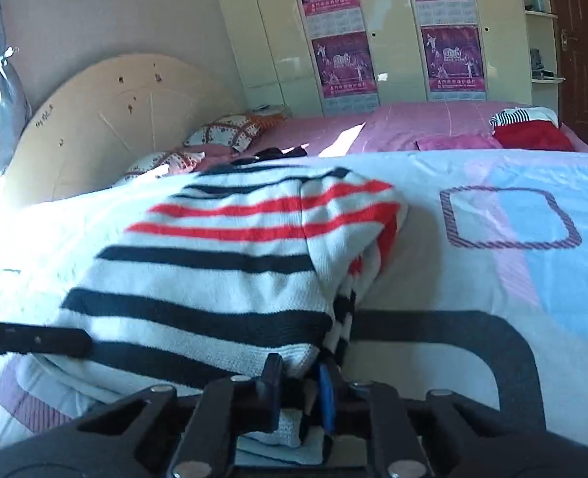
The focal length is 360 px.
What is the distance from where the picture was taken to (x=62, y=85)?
4.087 feet

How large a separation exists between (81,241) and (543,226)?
1.751 feet

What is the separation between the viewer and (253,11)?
231.7 cm

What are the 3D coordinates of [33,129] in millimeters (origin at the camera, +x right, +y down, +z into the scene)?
(-1034, -473, 1138)

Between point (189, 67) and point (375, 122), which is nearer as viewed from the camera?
point (375, 122)

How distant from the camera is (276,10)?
2.27 m

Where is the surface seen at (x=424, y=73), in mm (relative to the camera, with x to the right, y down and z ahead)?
(874, -1156, 2203)

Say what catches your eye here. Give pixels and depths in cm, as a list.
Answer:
- red garment [531,136]: 97.7 cm
- pink bed [433,119]: 146.9 cm
- curved headboard [115,119]: 154.1 cm
- sweater [222,261]: 19.4 cm

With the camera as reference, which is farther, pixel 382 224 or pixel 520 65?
pixel 520 65

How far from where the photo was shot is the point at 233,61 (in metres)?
2.56

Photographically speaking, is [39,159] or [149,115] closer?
[39,159]

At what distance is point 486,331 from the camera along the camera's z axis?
176 mm

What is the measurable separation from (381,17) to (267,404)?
2.60 m

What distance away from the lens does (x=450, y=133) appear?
49.06 inches

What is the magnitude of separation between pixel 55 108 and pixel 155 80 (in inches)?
26.74

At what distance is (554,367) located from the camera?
141 mm

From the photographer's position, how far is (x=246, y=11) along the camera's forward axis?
7.642 ft

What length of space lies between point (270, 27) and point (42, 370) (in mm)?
2708
